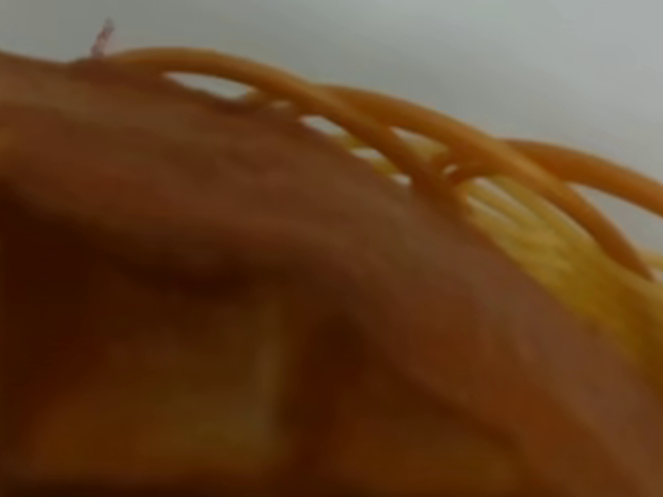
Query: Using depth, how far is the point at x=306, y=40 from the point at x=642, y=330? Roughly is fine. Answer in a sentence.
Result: That's roughly 70 millimeters.
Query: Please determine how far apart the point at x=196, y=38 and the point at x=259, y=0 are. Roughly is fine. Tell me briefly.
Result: 11 millimeters or so.
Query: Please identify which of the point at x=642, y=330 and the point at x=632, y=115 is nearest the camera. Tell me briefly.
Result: The point at x=642, y=330.
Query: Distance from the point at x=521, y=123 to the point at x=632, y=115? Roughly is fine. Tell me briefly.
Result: Straight line: 16 millimeters.
